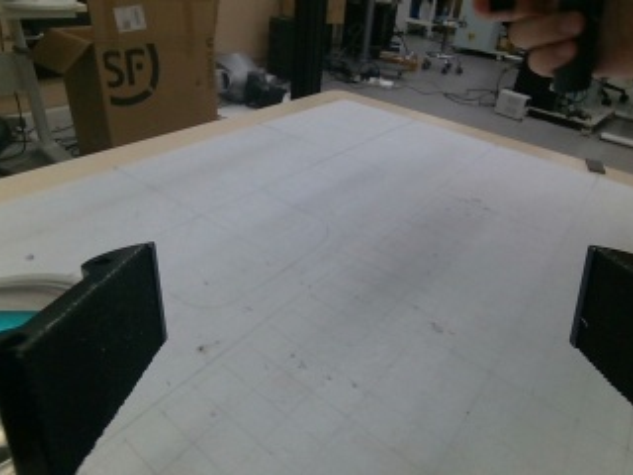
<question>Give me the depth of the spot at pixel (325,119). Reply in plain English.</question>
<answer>About 0.661 meters.</answer>
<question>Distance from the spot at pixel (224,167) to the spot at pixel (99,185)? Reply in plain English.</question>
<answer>Estimated: 0.125 meters.</answer>
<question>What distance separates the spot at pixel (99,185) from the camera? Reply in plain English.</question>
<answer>Roughly 0.409 meters.</answer>
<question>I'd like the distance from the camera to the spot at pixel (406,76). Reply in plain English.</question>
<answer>3.808 meters, roughly.</answer>
